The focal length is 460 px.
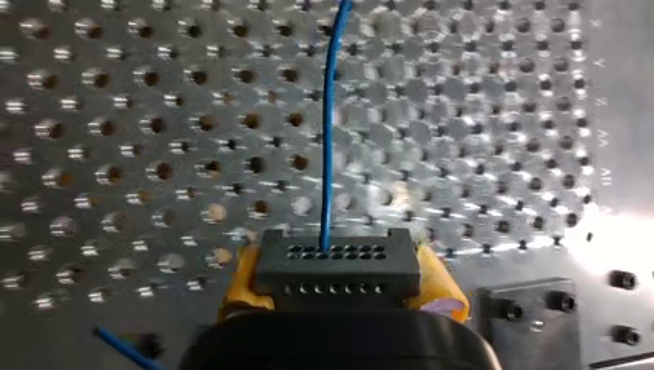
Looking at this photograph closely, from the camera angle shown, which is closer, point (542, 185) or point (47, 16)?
point (47, 16)

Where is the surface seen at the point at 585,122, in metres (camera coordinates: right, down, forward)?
(0.133, -0.039, 0.243)

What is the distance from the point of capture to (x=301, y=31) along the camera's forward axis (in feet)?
0.69

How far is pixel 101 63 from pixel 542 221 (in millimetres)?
219

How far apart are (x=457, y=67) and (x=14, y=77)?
19.3 centimetres

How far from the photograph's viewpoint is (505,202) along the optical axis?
235 millimetres

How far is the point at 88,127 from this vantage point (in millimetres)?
192

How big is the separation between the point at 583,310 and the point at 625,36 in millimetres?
147

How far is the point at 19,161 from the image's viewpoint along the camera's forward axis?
18.7 cm

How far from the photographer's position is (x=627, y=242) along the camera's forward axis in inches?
9.88

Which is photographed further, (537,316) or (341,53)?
(537,316)

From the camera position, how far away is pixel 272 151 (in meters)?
0.21

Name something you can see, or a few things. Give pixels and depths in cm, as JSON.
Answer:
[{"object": "connector", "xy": [337, 267], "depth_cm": 11.5}]

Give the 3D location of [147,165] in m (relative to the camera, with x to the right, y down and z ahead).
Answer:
(-0.077, -0.014, 0.198)

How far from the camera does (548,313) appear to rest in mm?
236

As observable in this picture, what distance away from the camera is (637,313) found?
0.833 ft

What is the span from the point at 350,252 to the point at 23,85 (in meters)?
0.16
